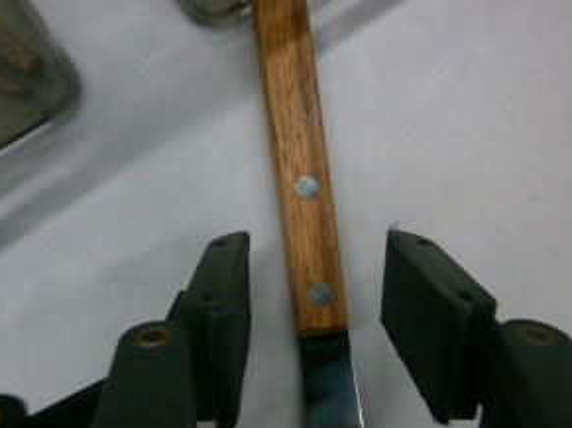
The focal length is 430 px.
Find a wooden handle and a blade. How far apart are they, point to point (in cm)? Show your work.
Wooden handle: at (289, 24), depth ~ 11.8 cm
Blade: at (331, 391), depth ~ 10.2 cm
Offset across the image ~ 9.7 cm
Depth offset = 11.8 - 10.2 = 1.6 cm
Distance = sqrt(offset across the image**2 + depth offset**2) = sqrt(9.7**2 + 1.6**2) = 9.8 cm
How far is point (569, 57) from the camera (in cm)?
13.4
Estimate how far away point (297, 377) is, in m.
0.109
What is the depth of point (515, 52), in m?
0.134
